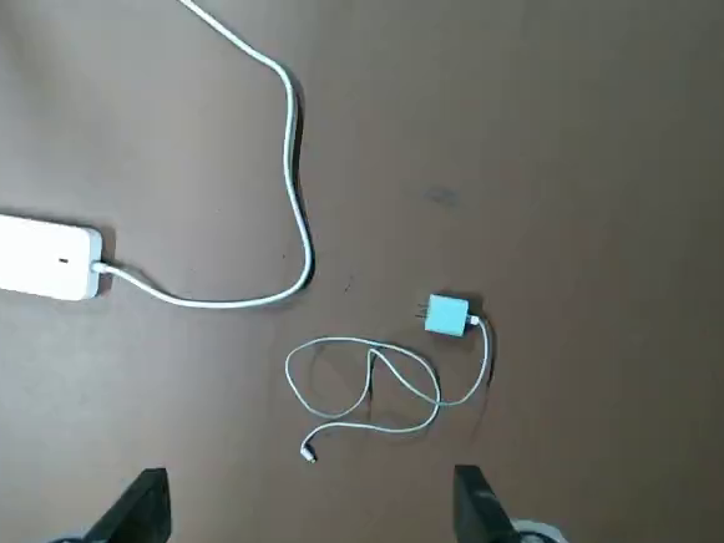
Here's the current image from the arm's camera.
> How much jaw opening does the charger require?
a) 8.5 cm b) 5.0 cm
b
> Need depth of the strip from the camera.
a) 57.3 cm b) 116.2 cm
a
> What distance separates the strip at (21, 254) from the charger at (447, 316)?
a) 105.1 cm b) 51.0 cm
b
